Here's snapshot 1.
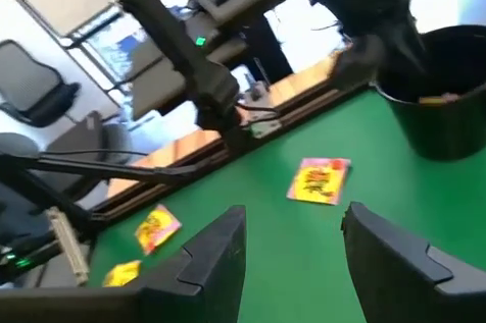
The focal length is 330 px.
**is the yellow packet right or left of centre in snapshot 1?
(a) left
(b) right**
(a)

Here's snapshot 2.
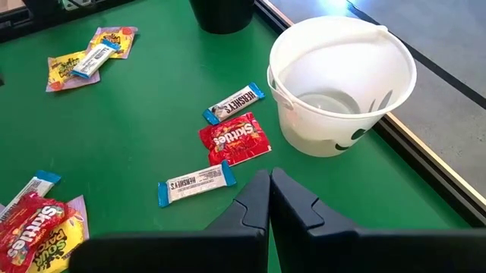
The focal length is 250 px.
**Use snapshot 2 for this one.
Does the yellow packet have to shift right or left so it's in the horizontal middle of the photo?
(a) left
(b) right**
(b)

